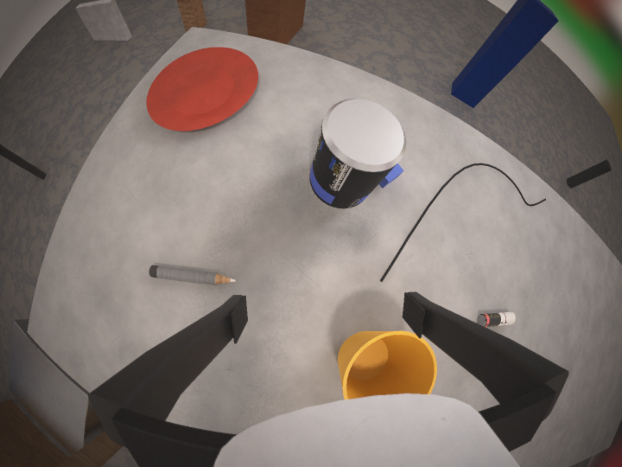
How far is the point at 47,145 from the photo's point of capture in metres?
1.11

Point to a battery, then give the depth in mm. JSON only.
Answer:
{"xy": [496, 319], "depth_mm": 276}

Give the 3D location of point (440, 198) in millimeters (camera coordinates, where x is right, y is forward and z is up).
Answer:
(172, 320, 47)

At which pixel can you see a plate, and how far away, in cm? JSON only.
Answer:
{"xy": [201, 88], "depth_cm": 31.3}

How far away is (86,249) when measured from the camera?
0.840 ft

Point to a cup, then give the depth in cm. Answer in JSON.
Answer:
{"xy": [386, 364], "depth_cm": 26.5}

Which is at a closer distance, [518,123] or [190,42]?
[190,42]

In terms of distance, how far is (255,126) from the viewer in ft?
1.02

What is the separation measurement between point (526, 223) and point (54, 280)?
726 millimetres

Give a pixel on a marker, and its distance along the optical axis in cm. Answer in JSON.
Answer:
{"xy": [188, 275], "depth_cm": 25.5}

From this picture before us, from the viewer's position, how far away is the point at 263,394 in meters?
0.25

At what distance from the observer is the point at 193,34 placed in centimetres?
34.1

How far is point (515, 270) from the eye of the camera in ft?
1.03

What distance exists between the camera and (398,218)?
0.31 meters

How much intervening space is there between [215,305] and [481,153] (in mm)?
437

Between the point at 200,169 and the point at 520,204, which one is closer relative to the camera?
the point at 200,169

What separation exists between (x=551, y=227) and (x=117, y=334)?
69.9cm

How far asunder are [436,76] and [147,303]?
6.749ft

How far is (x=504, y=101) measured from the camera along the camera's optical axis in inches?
62.27

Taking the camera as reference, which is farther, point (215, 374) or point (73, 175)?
point (73, 175)

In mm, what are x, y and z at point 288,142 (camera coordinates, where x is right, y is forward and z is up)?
(-27, 312, 113)

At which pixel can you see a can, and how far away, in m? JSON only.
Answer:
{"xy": [355, 151], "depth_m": 0.195}
